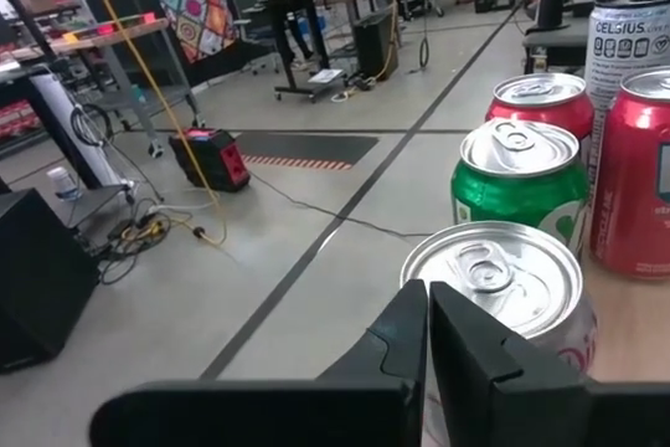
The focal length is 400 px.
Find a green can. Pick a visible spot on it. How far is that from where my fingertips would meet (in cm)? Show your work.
Where the fingertips would meet: pixel (428, 297), depth: about 11.0 cm
Green can: pixel (520, 175), depth: about 16.5 cm
Forward = object depth - fingertip depth = 16.5 - 11.0 = 5.5 cm
Right of the fingertips: about 4.3 cm
Down from the fingertips: about -4.0 cm
Distance = sqrt(forward^2 + right^2 + down^2) = sqrt(5.5^2 + 4.3^2 + (-4.0)^2) = 8.0 cm
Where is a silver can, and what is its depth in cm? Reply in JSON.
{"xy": [639, 30], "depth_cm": 23.3}
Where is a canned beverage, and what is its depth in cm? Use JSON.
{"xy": [509, 267], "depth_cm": 12.4}
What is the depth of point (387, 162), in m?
2.653
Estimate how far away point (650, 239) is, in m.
0.240
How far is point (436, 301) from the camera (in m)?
0.091
